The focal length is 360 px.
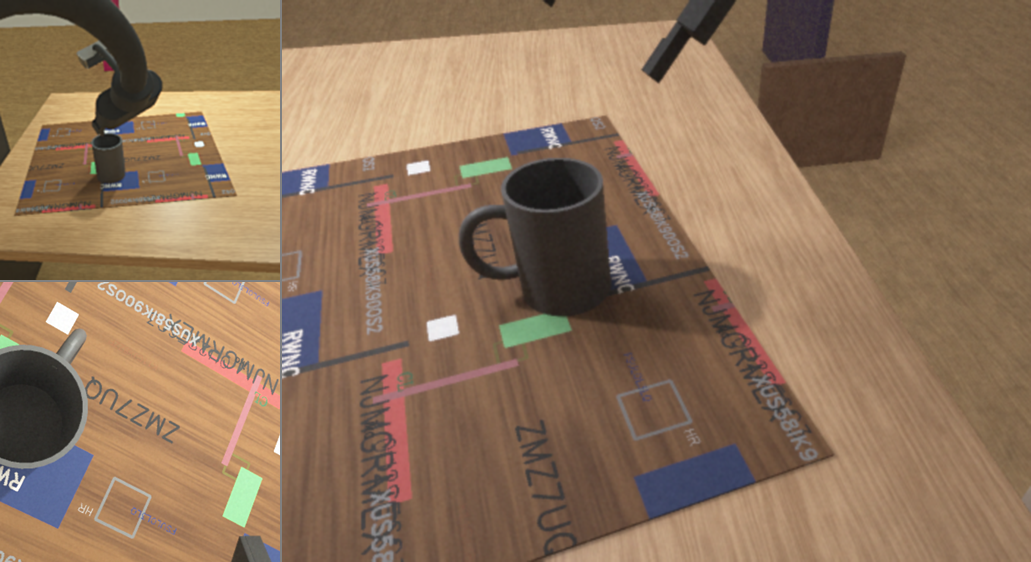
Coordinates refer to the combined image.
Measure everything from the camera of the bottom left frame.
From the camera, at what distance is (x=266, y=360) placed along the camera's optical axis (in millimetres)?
373

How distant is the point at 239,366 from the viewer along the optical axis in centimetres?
36.1

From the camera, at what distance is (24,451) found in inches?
11.03

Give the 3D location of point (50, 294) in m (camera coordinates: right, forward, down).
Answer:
(-0.077, 0.306, -0.110)

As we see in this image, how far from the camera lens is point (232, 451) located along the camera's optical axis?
0.348m

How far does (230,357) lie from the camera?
0.359 m

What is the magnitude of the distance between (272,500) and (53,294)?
0.274m

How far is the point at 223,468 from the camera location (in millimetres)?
342

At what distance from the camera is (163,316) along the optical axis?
34.0cm

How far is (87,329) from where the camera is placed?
31.4 cm

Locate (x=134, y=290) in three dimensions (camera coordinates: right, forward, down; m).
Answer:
(-0.005, 0.334, -0.120)
